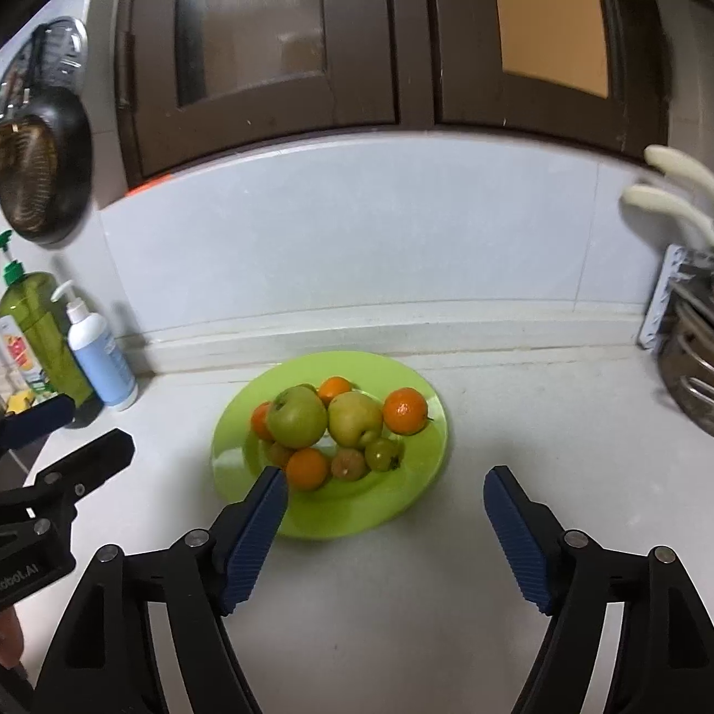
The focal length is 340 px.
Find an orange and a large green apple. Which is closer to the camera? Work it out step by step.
Orange: pixel (403, 410), depth ~ 28.6 cm
Large green apple: pixel (297, 412), depth ~ 25.9 cm
Depths: 25.9 < 28.6
Answer: large green apple
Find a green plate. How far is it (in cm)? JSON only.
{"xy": [340, 509], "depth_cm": 24.7}
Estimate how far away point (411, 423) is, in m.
0.286
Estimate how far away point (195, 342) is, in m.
0.389
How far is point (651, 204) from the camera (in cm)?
25.1
